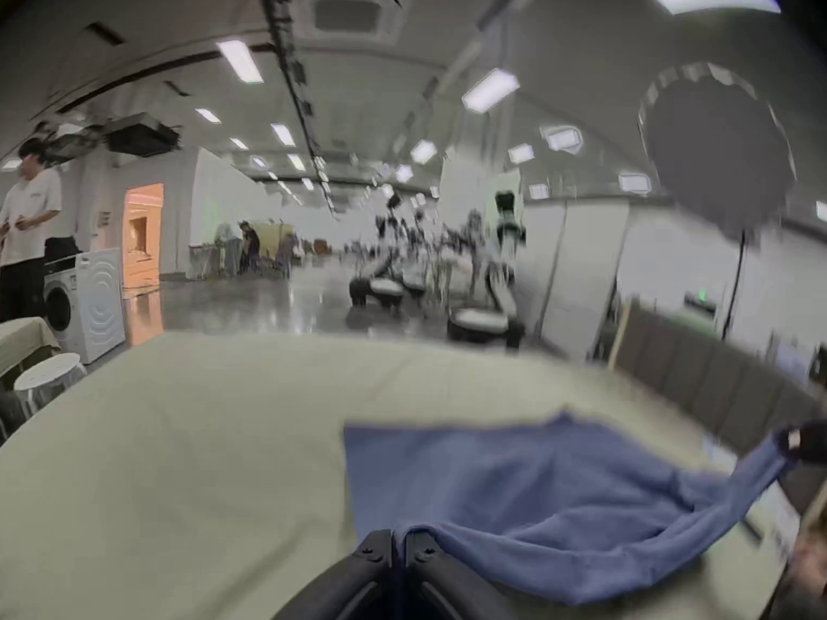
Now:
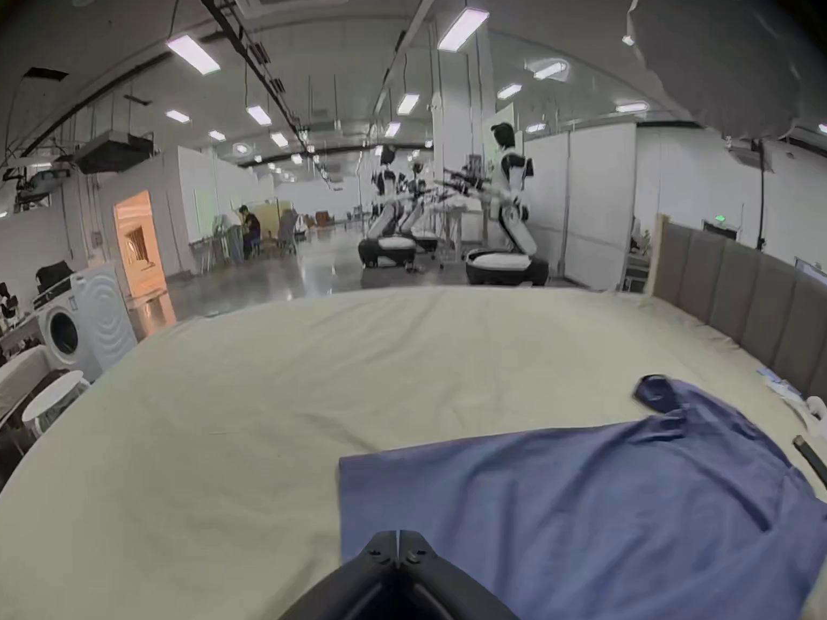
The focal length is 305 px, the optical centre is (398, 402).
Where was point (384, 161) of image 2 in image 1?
[390, 205]
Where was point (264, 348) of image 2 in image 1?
[261, 375]
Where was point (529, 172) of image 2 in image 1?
[522, 239]
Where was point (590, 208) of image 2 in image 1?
[573, 278]
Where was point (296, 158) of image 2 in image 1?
[306, 183]
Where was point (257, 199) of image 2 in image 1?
[262, 217]
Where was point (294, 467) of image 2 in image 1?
[286, 477]
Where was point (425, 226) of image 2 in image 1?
[416, 272]
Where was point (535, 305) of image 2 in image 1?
[499, 370]
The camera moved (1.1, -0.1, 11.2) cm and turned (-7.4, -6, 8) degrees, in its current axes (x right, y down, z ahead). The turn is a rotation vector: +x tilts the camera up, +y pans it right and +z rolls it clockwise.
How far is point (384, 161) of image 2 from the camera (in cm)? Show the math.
In image 1: (390, 205)
Lens distortion: too large to triangulate
Depth ≈ 297.2 cm
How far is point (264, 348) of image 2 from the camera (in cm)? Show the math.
In image 1: (261, 375)
Lens distortion: too large to triangulate
Depth ≈ 57.8 cm
